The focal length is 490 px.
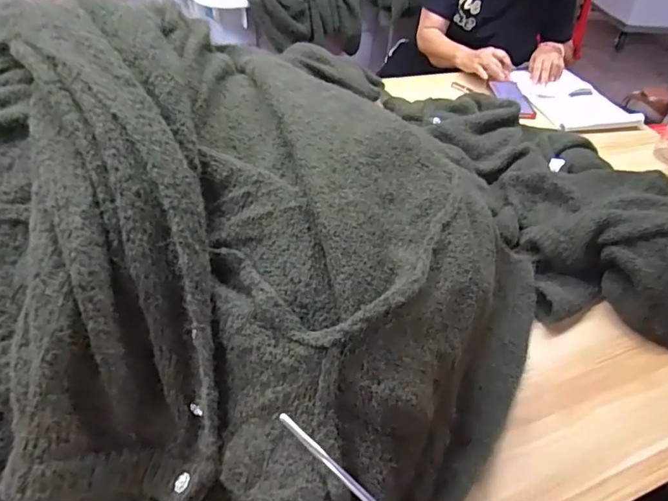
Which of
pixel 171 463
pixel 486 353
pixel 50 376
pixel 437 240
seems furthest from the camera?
pixel 486 353

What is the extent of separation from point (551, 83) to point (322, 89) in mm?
797

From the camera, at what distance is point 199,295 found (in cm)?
40.8

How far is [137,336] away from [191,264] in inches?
2.89

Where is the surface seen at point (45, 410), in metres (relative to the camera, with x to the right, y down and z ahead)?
(-0.207, 0.116, 0.376)

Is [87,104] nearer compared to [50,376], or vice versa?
[50,376]

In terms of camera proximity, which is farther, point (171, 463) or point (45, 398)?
point (171, 463)

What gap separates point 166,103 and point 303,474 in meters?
0.332

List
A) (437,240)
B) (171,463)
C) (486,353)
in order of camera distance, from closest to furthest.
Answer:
(171,463) → (437,240) → (486,353)

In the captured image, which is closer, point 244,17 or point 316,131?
point 316,131

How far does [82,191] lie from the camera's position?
0.403 m

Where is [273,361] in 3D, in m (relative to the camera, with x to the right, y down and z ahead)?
(-0.047, 0.088, 0.392)

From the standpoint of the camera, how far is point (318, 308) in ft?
1.339

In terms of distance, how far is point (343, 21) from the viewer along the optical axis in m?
1.422

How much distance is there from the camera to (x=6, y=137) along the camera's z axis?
1.451 feet

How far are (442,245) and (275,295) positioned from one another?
182 mm

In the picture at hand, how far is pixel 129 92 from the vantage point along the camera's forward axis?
1.399 feet

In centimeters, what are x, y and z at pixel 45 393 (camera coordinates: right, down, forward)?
(-20.6, 10.3, 37.3)

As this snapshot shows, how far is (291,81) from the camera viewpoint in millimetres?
541

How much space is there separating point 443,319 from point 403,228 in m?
0.097

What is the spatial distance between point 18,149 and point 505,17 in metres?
1.209

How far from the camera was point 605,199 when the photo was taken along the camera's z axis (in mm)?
668

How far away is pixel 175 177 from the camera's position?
1.358ft
